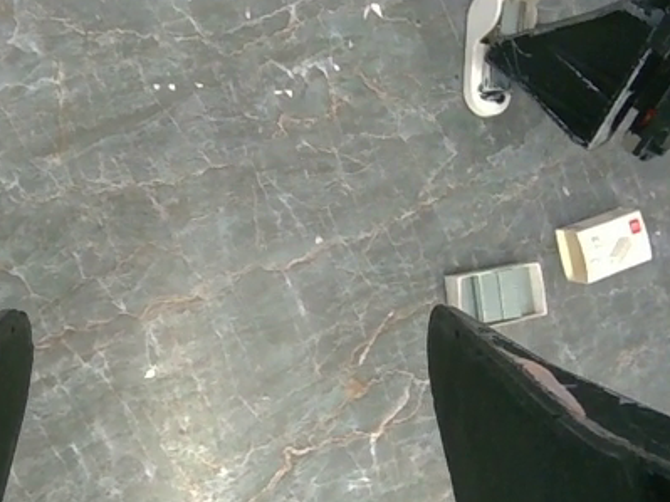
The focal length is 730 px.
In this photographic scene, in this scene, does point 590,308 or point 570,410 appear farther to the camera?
point 590,308

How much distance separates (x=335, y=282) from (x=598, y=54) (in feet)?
0.528

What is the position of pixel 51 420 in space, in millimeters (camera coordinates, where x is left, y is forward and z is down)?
(121, 298, 73)

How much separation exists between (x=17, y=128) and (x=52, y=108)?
0.059 feet

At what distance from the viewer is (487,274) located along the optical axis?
0.406 m

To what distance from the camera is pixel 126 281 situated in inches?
12.45

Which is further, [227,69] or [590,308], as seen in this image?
[590,308]

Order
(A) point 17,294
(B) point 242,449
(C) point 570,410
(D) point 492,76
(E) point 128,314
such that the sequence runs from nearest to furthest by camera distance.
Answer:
1. (C) point 570,410
2. (A) point 17,294
3. (E) point 128,314
4. (B) point 242,449
5. (D) point 492,76

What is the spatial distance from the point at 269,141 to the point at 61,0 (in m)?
0.116

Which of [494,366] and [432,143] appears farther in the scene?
[432,143]

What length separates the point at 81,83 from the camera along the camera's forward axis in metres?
0.309

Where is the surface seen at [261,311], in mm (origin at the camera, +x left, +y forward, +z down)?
(36, 349, 29)

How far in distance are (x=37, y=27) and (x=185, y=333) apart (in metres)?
0.151

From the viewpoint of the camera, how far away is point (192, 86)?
0.335 metres

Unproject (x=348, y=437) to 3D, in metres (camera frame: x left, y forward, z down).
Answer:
(-0.005, 0.369, 0.093)

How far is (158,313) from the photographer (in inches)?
12.71

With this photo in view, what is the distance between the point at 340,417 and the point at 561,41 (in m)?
0.210

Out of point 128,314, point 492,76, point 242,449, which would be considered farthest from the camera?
point 492,76

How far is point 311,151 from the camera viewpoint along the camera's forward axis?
36.5cm

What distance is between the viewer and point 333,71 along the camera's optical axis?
37.3 centimetres

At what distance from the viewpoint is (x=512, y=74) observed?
1.255 feet

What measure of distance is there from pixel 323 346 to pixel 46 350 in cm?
13.4

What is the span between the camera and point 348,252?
374 millimetres
